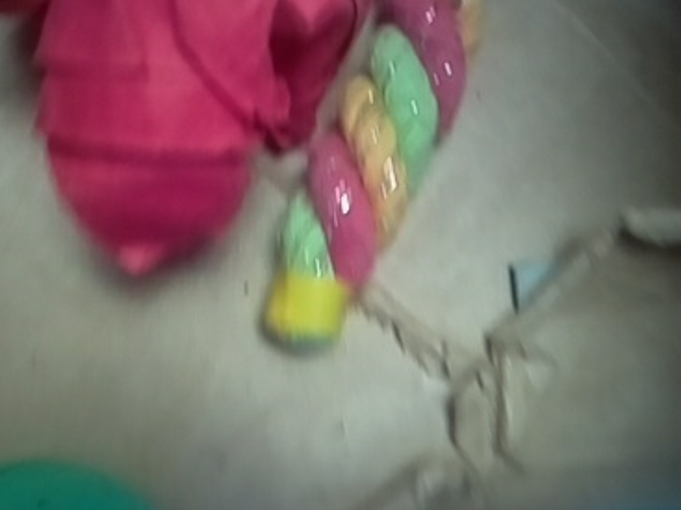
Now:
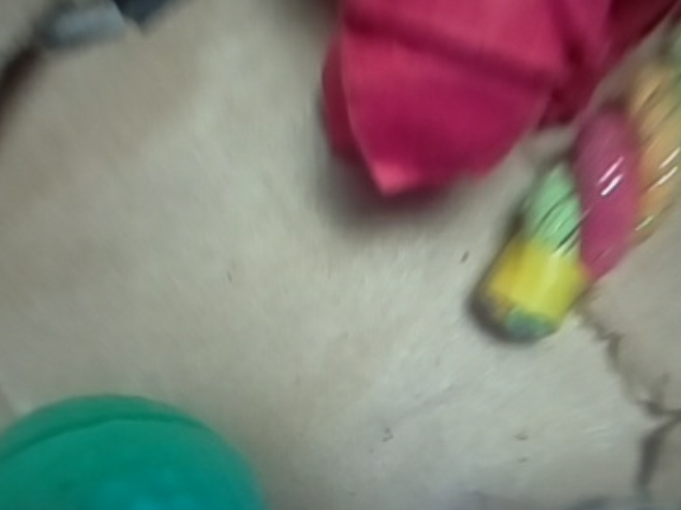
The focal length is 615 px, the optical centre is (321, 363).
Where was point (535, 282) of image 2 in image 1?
[305, 305]
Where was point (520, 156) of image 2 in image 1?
[270, 182]
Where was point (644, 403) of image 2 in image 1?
[436, 371]
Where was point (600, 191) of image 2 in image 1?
[338, 213]
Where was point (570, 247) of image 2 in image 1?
[326, 268]
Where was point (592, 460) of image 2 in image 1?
[403, 434]
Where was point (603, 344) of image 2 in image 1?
[387, 330]
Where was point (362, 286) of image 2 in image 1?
[160, 342]
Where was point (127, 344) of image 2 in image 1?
out of view
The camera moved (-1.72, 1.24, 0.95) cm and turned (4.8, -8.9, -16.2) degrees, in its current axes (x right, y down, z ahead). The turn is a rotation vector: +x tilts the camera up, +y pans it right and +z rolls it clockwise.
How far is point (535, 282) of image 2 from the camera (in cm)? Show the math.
Match in image 1: (305, 305)
Lens distortion: small
Without the rotation = (305, 305) rotated by (-4.8, 8.9, 16.2) degrees = (409, 367)
Parallax in x = 409 − 535 = -126 px
Pixels from centre = 409 − 321 = 88 px
Depth = (focal length × move right − pixels from centre × move ahead) / parallax = (615 × (-1.72) − 88 × 0.95) / (-126) = (-1057.8 − 83.6) / (-126) = -1141.4 / (-126) = 9.1 cm
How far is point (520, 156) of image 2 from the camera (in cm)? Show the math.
Match in image 1: (270, 182)
Lens distortion: small
Without the rotation = (270, 182) rotated by (-4.8, 8.9, 16.2) degrees = (409, 242)
Parallax in x = 409 − 520 = -111 px
Pixels from centre = 409 − 321 = 88 px
Depth = (focal length × move right − pixels from centre × move ahead) / parallax = (615 × (-1.72) − 88 × 0.95) / (-111) = (-1057.8 − 83.6) / (-111) = -1141.4 / (-111) = 10.3 cm
